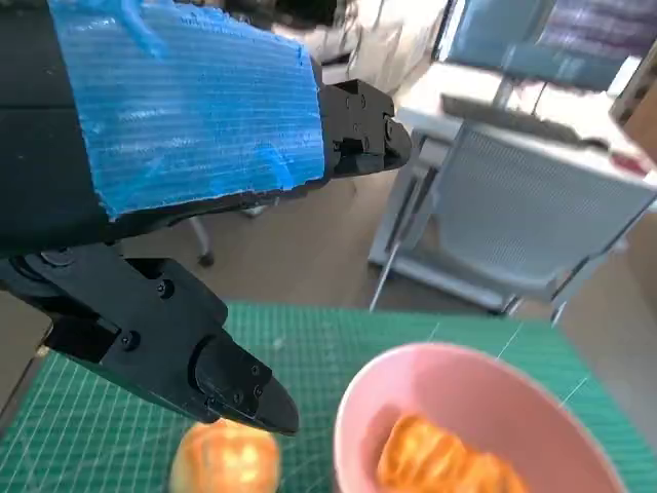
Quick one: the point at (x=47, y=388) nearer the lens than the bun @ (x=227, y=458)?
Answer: no
